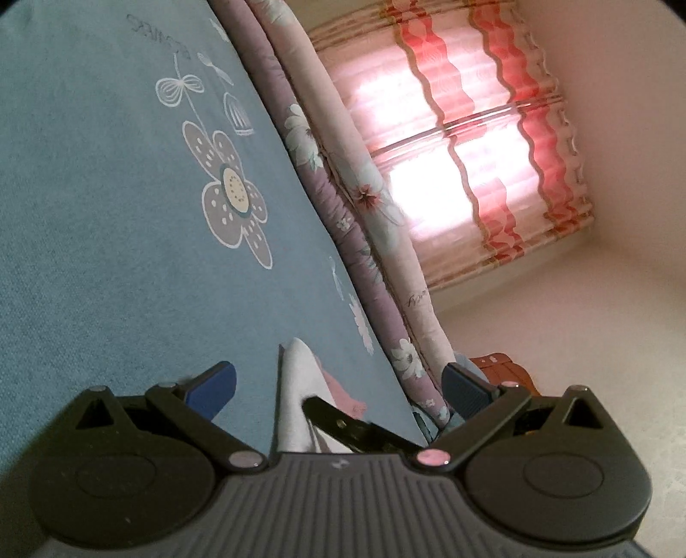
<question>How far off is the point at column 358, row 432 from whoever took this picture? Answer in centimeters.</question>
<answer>Estimated at 18 centimeters.</answer>
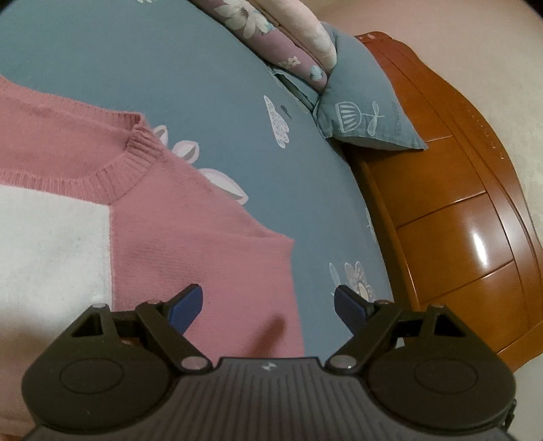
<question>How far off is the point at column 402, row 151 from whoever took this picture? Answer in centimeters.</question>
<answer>Estimated at 80 centimeters.</answer>
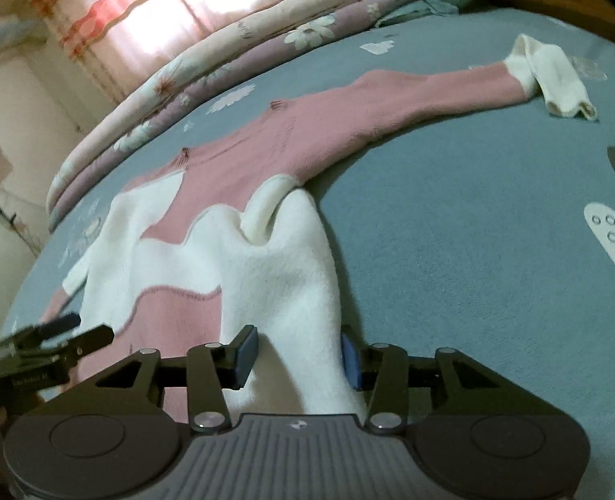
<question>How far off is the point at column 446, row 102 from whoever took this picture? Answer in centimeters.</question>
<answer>Estimated at 25 centimeters.</answer>
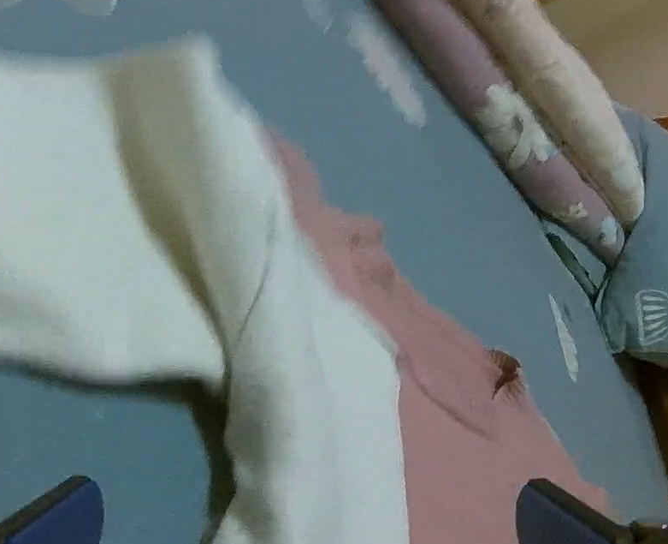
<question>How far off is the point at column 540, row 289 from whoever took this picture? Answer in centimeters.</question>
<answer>Estimated at 81 centimeters.</answer>
